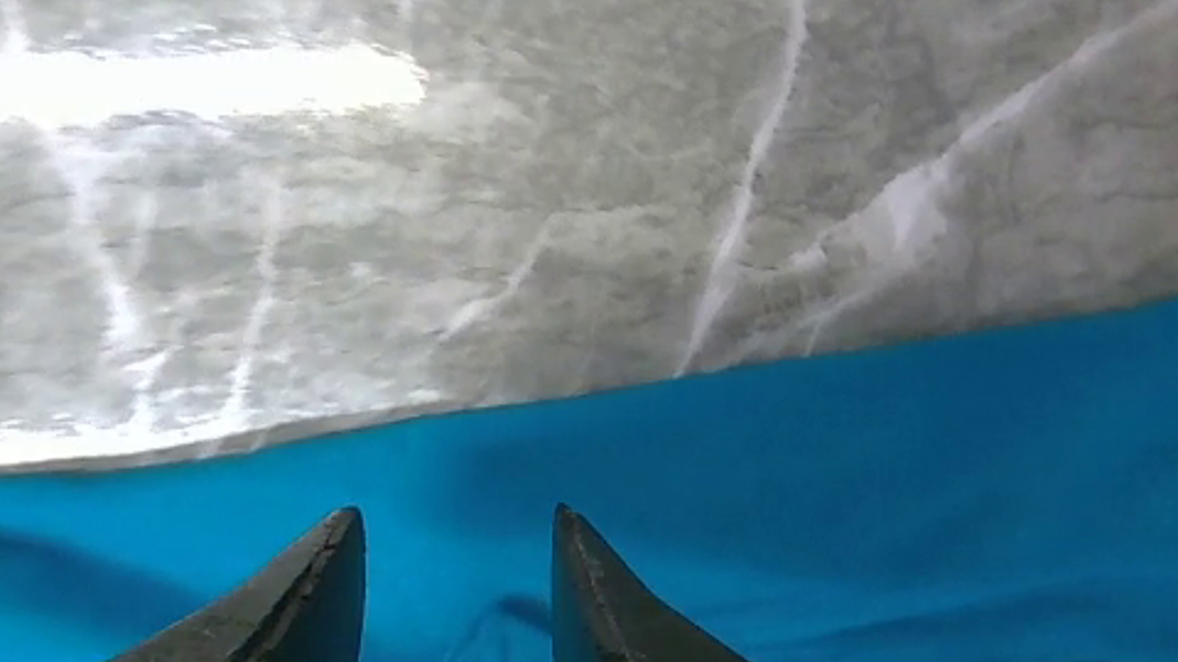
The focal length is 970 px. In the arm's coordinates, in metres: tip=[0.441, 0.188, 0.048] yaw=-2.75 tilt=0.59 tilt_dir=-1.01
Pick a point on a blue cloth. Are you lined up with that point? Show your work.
Blue cloth: at (990, 511)
Going straight down, the gripper lands at: (481, 462)
Gap right in the image ≈ 0.091 m
Gap up in the image ≈ -0.004 m
Image right, in the arm's axes = (cos(yaw), sin(yaw)) = (cos(-2.75), sin(-2.75)) = (-0.924, -0.382)
Image up, in the arm's axes = (-sin(yaw), cos(yaw)) = (0.382, -0.924)
Move = gap right × image right + gap up × image up = 0.091 × (-0.924, -0.382) + (-0.004) × (0.382, -0.924) = (-0.086, -0.031) m
Goal = tip + move = (0.441, 0.188) + (-0.086, -0.031) = (0.355, 0.157) m
Distance to move = √((-0.086)² + (-0.031)²) = 0.091 m
Lined up (within 0.02 m)? 0.091 ≥ 0.02, so no
